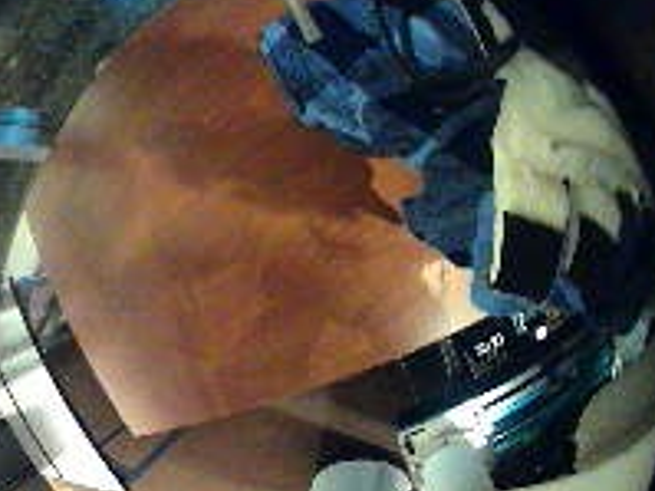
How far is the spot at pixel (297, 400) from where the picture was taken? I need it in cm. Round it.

98 centimeters

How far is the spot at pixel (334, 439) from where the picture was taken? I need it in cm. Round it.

96 centimeters

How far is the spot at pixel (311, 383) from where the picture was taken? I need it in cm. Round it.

26 centimeters

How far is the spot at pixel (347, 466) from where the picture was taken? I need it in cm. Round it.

83 centimeters

